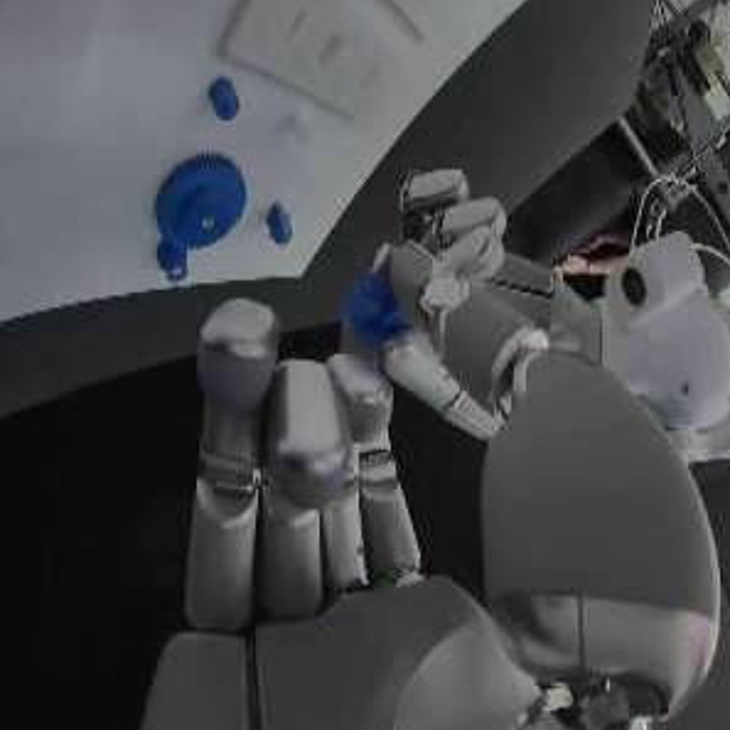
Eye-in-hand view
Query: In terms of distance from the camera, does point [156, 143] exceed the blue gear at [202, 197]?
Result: no
